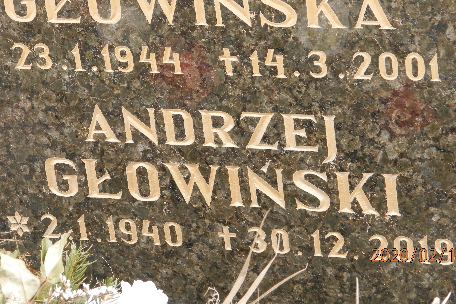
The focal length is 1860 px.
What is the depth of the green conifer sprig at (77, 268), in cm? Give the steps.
Edges: (90, 247), (70, 286)
Physical size ~ 5.0 cm
Size in the image = sqrt((90 - 70)**2 + (286 - 247)**2) = 44 px
Distance from the camera = focal length * physical size / size in the image = 1860 * 5.0 / 44 = 211.4 cm
